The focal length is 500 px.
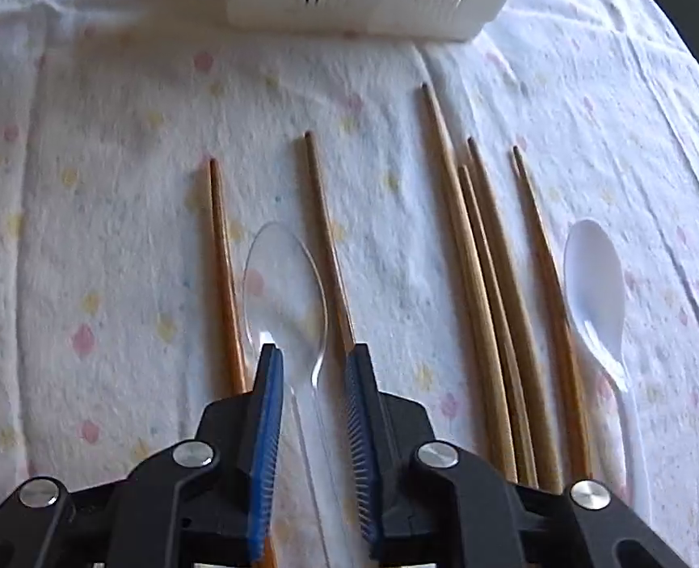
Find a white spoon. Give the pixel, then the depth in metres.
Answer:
[599,291], 0.203 metres

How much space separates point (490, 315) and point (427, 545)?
124 mm

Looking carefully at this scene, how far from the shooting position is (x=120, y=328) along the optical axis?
152 mm

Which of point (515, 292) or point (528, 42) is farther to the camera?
point (528, 42)

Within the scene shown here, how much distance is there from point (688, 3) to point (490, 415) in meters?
0.68

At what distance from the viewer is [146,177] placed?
0.17 m

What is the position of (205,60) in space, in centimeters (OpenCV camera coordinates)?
(-6.1, -9.5, 19.1)

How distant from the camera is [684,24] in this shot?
0.51 m

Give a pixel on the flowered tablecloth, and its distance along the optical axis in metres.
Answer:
(34, 195), 0.156 metres

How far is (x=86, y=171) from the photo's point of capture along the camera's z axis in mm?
164

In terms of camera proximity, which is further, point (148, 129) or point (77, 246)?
point (148, 129)

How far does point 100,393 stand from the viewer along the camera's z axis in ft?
0.47

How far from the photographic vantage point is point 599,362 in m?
0.19

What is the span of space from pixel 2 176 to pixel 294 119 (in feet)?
0.40

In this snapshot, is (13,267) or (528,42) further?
(528,42)

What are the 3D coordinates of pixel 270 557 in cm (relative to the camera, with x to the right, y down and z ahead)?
(-2.3, 8.8, 14.0)

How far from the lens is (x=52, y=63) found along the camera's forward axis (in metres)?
0.17

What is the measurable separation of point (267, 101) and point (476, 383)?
13.9cm

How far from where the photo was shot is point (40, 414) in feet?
0.45

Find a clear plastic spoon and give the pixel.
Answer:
(284, 276)
